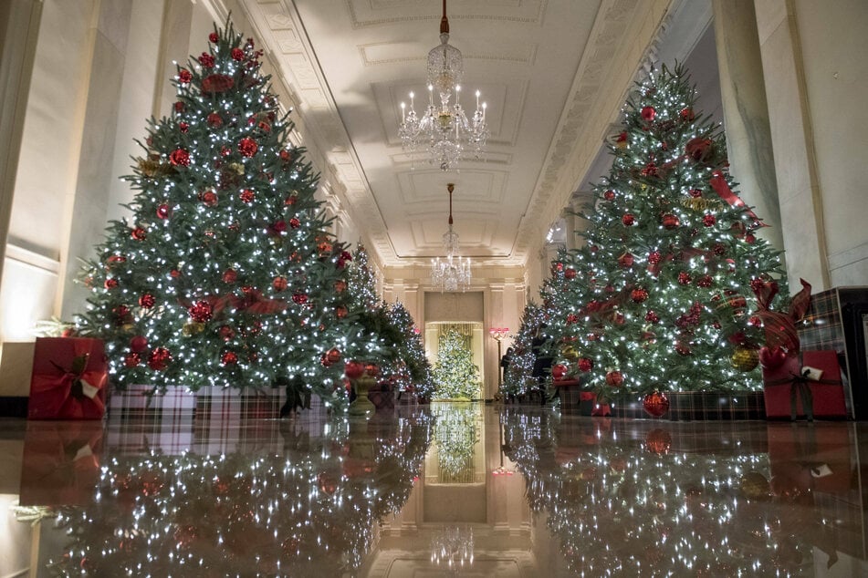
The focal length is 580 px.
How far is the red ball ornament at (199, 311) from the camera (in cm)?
367.6
